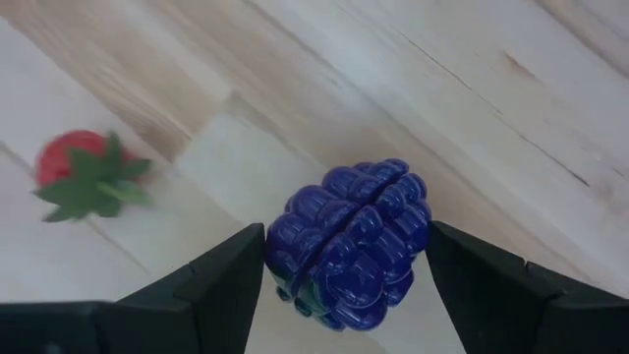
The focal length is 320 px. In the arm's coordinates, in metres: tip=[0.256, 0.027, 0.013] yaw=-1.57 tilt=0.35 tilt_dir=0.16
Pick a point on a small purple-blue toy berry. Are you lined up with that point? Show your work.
Small purple-blue toy berry: at (348, 237)
Where the gripper would land: (347, 233)
Gap right in the picture: about 0.000 m
Gap up in the picture: about 0.002 m
Picture right, in the arm's axes = (cos(yaw), sin(yaw)) = (cos(-1.57), sin(-1.57)) = (0.001, -1.000)
Picture up, in the arm's axes = (-sin(yaw), cos(yaw)) = (1.000, 0.001)
Move = gap right * picture right + gap up * picture up = 0.000 * (0.001, -1.000) + 0.002 * (1.000, 0.001) = (0.002, 0.000) m
New position = tip + move = (0.256, 0.027) + (0.002, 0.000) = (0.258, 0.027) m
Length of the move = sqrt(0.002^2 + 0.000^2) = 0.002 m
Lined up (within 0.02 m)? 0.002 < 0.02, so yes
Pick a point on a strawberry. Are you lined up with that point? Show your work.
Strawberry: at (88, 170)
Where the gripper would land: (347, 233)
Gap right in the picture: about -0.093 m
Gap up in the picture: about 0.021 m
Picture right, in the arm's axes = (cos(yaw), sin(yaw)) = (cos(-1.57), sin(-1.57)) = (0.001, -1.000)
Picture up, in the arm's axes = (-sin(yaw), cos(yaw)) = (1.000, 0.001)
Move = gap right * picture right + gap up * picture up = -0.093 * (0.001, -1.000) + 0.021 * (1.000, 0.001) = (0.021, 0.093) m
New position = tip + move = (0.256, 0.027) + (0.021, 0.093) = (0.277, 0.120) m
Length of the move = sqrt(0.021^2 + 0.093^2) = 0.095 m
Lined up (within 0.02 m)? 0.095 >= 0.02, so no
